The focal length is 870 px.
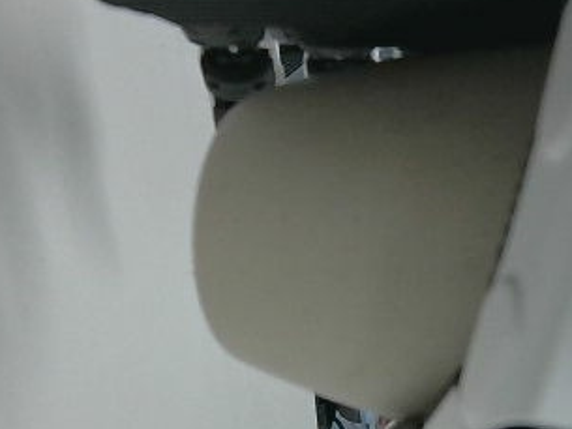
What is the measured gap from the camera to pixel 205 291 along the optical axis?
0.123 metres

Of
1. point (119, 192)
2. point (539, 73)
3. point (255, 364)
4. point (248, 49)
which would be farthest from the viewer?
point (119, 192)

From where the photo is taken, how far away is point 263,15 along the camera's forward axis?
0.324 feet

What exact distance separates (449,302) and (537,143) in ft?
0.089

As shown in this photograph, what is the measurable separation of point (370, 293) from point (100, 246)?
22.9 centimetres

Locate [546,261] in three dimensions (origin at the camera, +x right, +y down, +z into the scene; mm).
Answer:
(24, 4, 78)

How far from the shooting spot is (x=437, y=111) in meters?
0.107

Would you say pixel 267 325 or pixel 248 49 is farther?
pixel 248 49

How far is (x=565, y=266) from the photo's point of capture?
0.252 feet

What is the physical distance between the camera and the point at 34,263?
0.280 metres

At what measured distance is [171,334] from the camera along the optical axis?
1.243ft

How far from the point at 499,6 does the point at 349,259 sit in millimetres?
35

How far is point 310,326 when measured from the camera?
113 millimetres

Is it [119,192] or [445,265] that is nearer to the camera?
[445,265]

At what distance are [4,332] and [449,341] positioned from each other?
19.2 cm

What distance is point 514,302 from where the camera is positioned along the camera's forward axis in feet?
0.267

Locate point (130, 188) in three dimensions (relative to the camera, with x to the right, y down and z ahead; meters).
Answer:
(-0.061, -0.010, 0.346)

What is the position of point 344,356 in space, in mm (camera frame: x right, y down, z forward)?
(8, 19, 112)

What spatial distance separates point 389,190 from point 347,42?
0.020 meters

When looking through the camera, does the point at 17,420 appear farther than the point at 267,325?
Yes

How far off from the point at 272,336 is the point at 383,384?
1.7 centimetres

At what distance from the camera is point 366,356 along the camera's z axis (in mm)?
110

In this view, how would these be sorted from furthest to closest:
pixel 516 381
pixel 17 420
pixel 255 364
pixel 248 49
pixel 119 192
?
1. pixel 119 192
2. pixel 17 420
3. pixel 248 49
4. pixel 255 364
5. pixel 516 381
